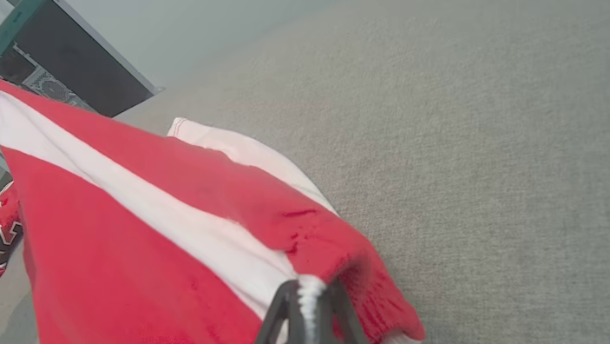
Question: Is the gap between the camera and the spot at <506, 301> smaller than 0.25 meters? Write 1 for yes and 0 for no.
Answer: 1

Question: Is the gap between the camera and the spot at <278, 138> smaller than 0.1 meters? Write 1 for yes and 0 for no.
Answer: 0

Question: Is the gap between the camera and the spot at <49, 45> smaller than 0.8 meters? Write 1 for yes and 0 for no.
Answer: 0

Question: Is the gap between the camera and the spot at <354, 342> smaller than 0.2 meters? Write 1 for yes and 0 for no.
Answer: 1

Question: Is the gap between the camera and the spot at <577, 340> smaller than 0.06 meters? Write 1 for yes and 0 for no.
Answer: 0

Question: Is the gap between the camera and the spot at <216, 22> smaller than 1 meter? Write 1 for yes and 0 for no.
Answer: 1

